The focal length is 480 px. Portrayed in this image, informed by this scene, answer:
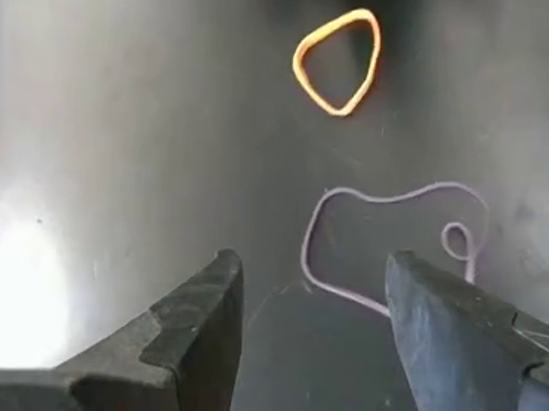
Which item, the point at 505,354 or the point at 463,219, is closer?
the point at 505,354

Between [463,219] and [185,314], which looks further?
[463,219]

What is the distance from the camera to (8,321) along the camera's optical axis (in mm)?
352

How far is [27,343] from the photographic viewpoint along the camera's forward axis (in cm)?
34.0

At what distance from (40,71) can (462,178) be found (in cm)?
34.0

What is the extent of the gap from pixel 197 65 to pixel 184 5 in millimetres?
54

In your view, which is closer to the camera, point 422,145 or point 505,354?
point 505,354

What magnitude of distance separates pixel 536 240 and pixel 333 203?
0.104 metres

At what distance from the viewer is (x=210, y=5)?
0.338 meters

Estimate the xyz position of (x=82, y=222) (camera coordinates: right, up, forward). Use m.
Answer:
(-0.138, -0.012, 0.343)

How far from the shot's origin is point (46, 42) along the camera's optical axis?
0.398 metres

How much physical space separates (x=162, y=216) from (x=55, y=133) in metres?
0.128

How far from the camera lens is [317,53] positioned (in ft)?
0.975

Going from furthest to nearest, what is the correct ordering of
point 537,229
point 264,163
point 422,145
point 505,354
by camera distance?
point 264,163
point 422,145
point 537,229
point 505,354

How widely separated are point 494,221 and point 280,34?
0.574ft

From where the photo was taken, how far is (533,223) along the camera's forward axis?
0.768 ft

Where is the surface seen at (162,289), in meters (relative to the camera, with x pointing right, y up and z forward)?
(-0.072, -0.053, 0.307)

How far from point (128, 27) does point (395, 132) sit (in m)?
0.227

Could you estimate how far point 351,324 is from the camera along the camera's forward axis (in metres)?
0.258

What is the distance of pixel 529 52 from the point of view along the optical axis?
25.0 cm

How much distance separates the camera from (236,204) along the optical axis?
29.8 cm

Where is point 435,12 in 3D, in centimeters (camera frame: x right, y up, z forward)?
(9.4, 11.2, 27.3)

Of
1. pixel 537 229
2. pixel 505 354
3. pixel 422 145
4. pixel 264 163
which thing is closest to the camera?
pixel 505 354
